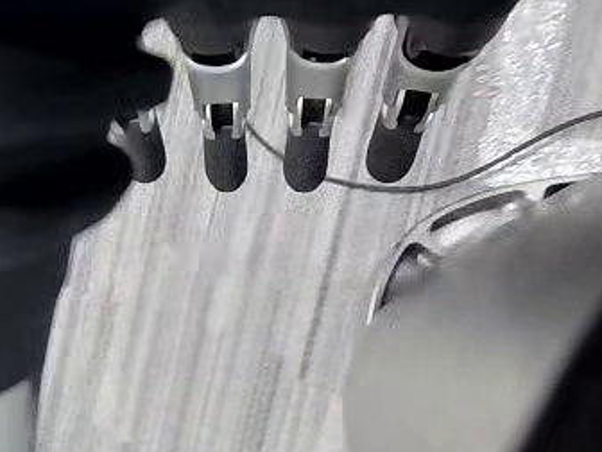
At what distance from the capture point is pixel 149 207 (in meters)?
0.81

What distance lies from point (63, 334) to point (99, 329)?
82 mm

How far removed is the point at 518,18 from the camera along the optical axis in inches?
24.51

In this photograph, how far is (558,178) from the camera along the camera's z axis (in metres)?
0.59

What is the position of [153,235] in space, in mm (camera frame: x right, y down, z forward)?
(-225, 15, 801)

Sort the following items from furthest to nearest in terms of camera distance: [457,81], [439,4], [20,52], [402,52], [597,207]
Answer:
[457,81]
[597,207]
[402,52]
[439,4]
[20,52]

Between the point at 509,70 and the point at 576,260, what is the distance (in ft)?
1.58

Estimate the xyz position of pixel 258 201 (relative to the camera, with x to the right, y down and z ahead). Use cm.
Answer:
(-5.8, -3.2, 72.9)

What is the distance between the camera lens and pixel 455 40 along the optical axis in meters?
0.12

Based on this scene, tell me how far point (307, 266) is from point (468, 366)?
48.4 centimetres

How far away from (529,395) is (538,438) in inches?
0.51

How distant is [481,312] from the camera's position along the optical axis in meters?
0.23

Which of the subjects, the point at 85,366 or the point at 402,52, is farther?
the point at 85,366

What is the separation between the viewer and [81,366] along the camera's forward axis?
32.70 inches

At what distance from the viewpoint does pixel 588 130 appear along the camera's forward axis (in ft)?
1.93

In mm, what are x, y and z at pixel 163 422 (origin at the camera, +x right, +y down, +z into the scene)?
(-200, 289, 757)

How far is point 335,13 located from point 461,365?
15.8 centimetres

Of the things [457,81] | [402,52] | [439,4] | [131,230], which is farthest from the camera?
[131,230]

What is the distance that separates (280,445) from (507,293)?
0.53 meters

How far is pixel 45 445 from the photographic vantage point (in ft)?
2.77

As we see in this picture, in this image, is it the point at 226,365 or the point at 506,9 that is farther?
the point at 226,365

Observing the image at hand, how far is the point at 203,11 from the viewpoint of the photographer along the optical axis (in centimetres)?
9.0

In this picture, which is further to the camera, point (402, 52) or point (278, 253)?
point (278, 253)
